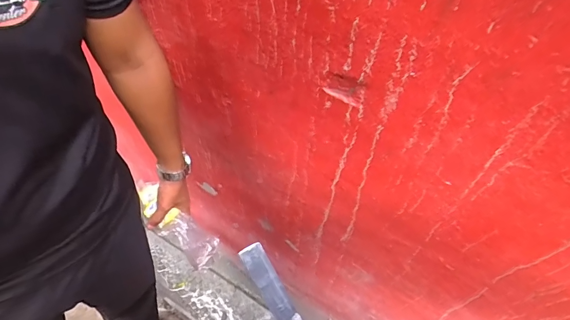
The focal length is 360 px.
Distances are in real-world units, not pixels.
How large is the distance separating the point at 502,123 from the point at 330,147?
0.708ft

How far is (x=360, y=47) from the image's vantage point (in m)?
0.345

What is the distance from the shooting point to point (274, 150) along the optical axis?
57.0 centimetres

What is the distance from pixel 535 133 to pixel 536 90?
0.143 feet

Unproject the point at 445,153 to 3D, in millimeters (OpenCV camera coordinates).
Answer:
(169, -7, 378)

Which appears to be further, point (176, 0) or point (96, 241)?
point (96, 241)

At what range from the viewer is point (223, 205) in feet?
2.933

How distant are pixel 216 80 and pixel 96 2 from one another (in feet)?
0.563

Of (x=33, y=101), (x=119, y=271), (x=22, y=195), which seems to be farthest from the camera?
(x=119, y=271)

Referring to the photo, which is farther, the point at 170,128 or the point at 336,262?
the point at 336,262

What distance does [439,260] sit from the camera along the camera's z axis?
52.7 cm

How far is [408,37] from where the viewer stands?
31.1 cm

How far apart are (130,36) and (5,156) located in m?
0.210

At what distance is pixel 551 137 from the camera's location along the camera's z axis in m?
0.297

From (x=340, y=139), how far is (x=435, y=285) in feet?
1.030

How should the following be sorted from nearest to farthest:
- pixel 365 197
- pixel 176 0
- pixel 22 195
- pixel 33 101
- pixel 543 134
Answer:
pixel 543 134
pixel 33 101
pixel 22 195
pixel 176 0
pixel 365 197

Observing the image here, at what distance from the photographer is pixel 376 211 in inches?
21.00

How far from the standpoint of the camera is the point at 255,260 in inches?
14.86

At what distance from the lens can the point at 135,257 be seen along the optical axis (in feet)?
2.420

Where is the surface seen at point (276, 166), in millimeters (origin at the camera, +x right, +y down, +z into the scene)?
(-14, 12, 607)

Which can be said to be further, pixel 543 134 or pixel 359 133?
pixel 359 133

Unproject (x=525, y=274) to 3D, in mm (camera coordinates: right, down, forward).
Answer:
(299, 143, 448)

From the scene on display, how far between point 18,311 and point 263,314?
1148mm
